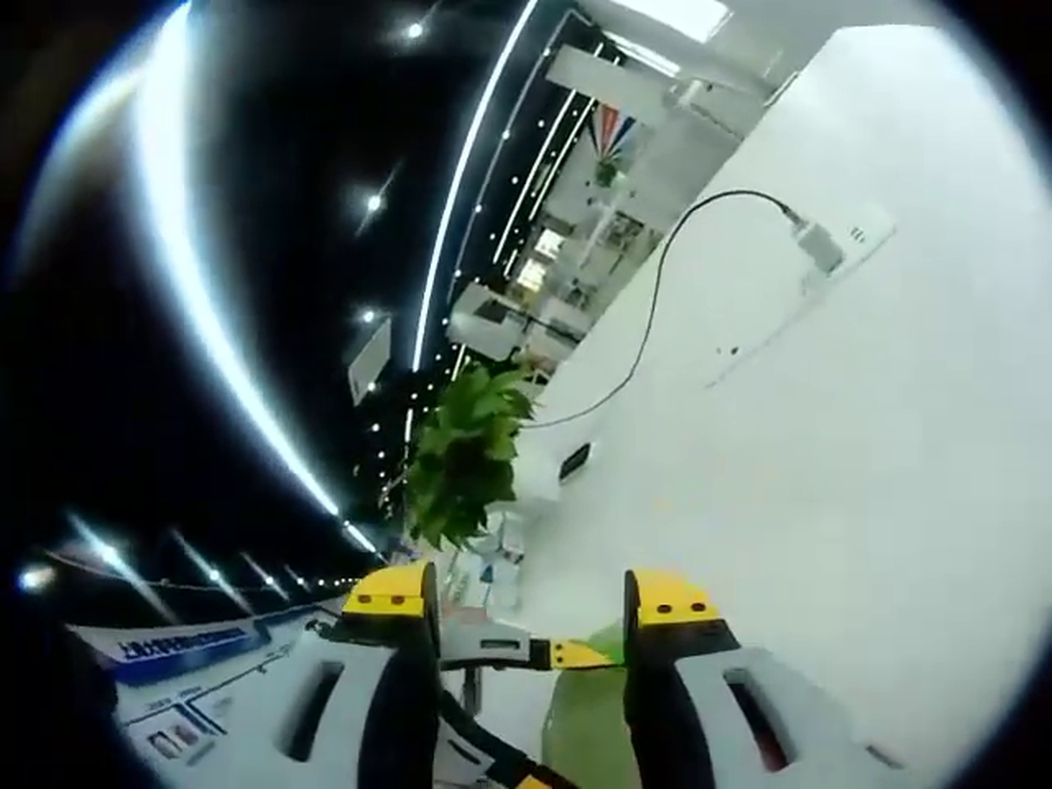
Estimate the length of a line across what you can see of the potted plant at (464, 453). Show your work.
Physical size ≈ 17.6 cm
Endpoints: (415, 444), (512, 463)
Apparent size = √((512 - 415)² + (463 - 444)²) = 99 px
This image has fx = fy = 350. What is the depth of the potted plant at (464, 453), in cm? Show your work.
Depth = focal length · physical size / apparent size = 350 · 17.6 / 99 = 62.2 cm
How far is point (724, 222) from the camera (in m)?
0.51
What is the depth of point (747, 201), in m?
0.45
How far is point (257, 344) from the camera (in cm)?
204.2
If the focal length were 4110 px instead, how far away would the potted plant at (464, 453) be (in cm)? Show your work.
Depth = focal length · physical size / apparent size = 4110 · 17.6 / 99 = 730.7 cm
